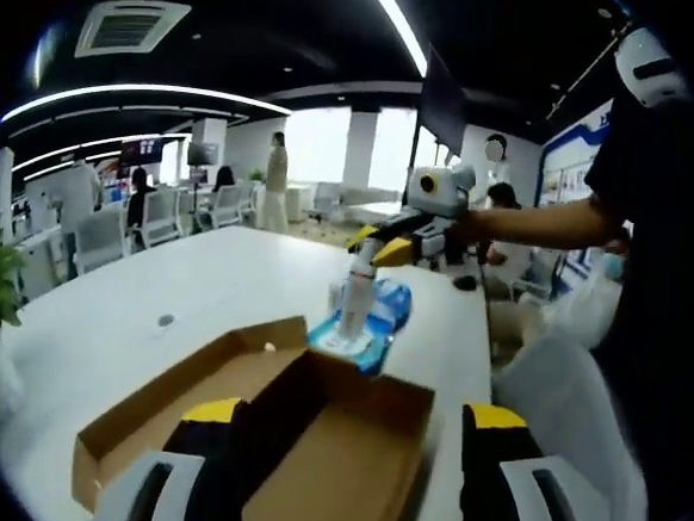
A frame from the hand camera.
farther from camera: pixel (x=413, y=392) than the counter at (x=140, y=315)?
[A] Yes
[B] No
[B] No

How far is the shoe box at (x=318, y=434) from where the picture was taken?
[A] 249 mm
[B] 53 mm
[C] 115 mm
[A] 249 mm

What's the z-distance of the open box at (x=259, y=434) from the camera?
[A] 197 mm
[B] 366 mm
[A] 197 mm

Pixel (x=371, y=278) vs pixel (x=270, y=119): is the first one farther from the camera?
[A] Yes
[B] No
[B] No

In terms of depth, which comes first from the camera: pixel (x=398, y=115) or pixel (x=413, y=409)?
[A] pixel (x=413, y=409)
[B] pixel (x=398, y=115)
[A] pixel (x=413, y=409)

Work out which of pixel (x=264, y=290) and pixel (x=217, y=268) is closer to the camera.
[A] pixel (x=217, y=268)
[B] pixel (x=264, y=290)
[B] pixel (x=264, y=290)

